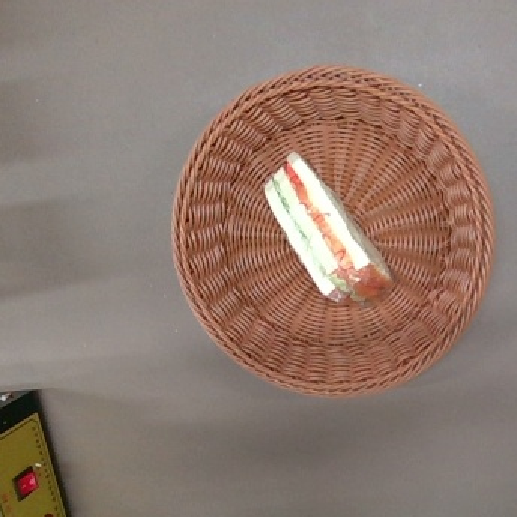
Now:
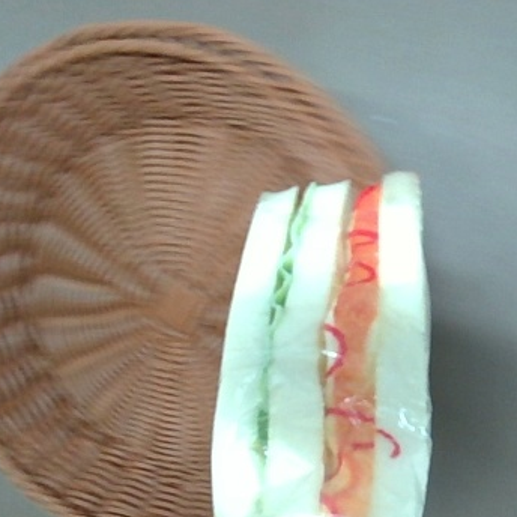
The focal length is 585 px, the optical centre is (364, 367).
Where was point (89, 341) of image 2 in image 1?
[279, 285]
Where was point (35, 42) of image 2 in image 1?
[190, 110]
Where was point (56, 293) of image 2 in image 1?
[250, 262]
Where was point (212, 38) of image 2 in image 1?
[328, 70]
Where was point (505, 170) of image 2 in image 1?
[502, 91]
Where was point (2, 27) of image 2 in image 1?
[166, 108]
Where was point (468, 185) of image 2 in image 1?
[483, 107]
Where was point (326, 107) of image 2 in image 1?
[404, 87]
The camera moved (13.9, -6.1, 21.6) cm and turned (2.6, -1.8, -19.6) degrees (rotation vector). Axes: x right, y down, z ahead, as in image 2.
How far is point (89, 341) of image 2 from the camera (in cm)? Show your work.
In image 1: (279, 285)
Lens distortion: small
With the camera's turn undone = (279, 285) rotated by (-2.6, 1.8, 19.6) degrees = (325, 291)
Parallax in x = 325 - 89 = 236 px
Pixels from centre = 325 - 364 = -39 px
Depth = (focal length * move right - pixels from centre * move ahead) / parallax = (585 * 13.9 - (-39) * 21.6) / 236 = (8131.5 - (-842.4)) / 236 = 8973.9 / 236 = 38.0 cm
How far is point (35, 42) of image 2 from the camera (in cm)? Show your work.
In image 1: (190, 110)
Lens distortion: small
With the camera's turn undone = (190, 110) rotated by (-2.6, 1.8, 19.6) degrees = (302, 103)
Parallax in x = 302 - 35 = 267 px
Pixels from centre = 302 - 364 = -62 px
Depth = (focal length * move right - pixels from centre * move ahead) / parallax = (585 * 13.9 - (-62) * 21.6) / 267 = (8131.5 - (-1339.2)) / 267 = 9470.7 / 267 = 35.5 cm
